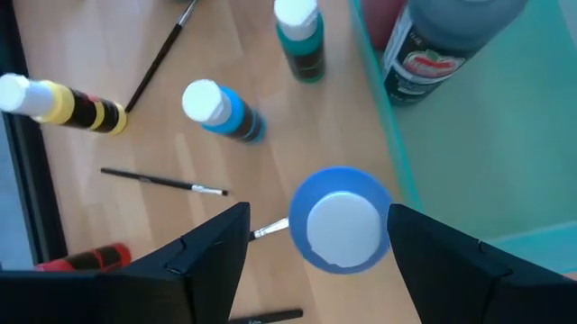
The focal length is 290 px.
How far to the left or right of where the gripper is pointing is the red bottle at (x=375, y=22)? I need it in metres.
right: 0.054 metres
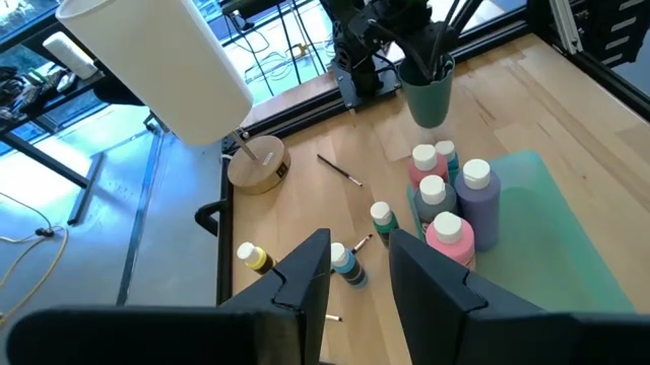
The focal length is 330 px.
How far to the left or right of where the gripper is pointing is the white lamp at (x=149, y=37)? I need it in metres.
left: 0.242 metres
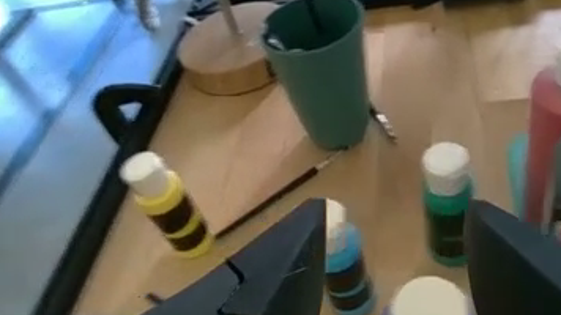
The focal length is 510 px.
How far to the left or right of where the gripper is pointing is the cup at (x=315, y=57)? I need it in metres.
left: 0.034 metres
